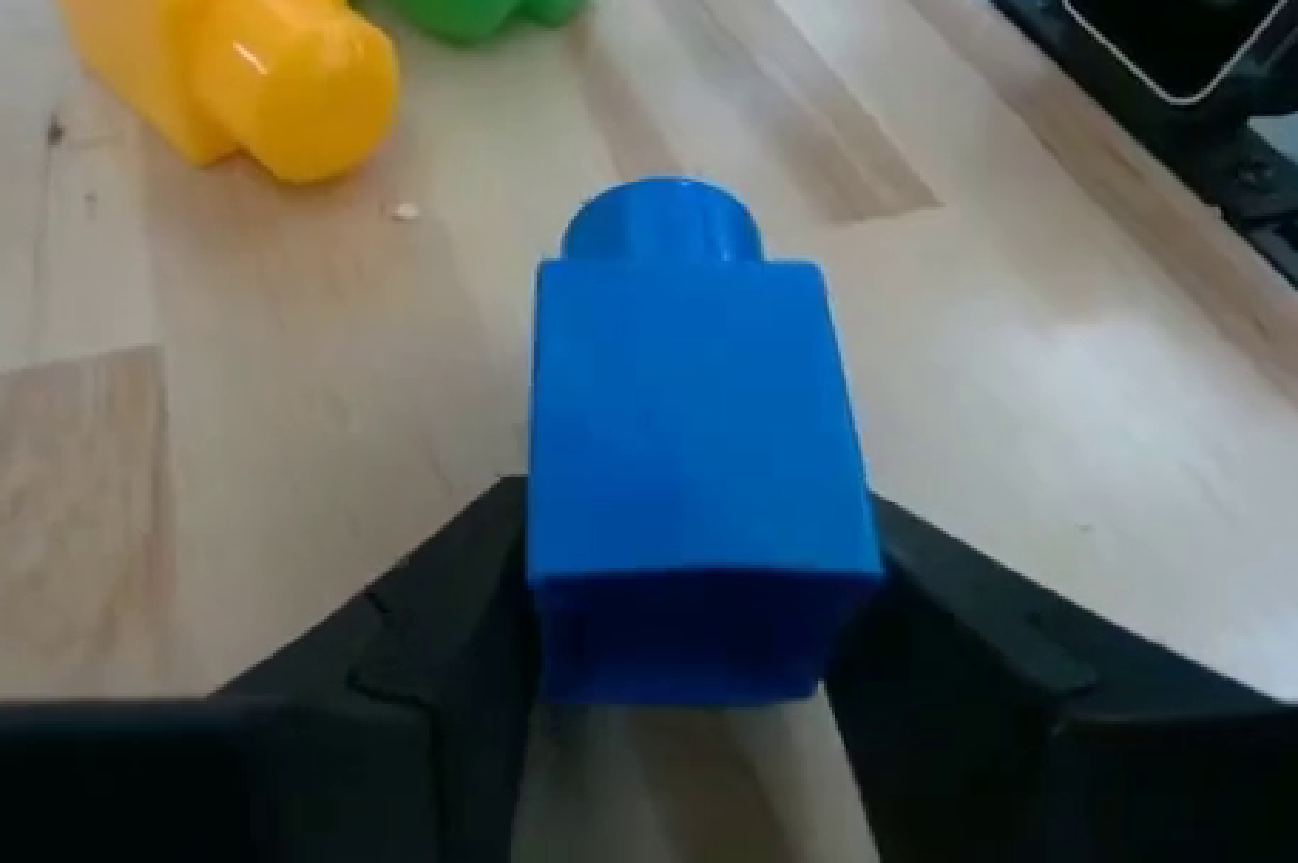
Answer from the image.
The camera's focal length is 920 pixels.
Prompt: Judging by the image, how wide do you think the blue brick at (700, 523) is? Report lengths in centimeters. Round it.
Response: 3 centimeters

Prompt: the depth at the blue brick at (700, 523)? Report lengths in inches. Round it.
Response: 3 inches

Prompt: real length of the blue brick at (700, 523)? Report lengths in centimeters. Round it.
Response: 6 centimeters

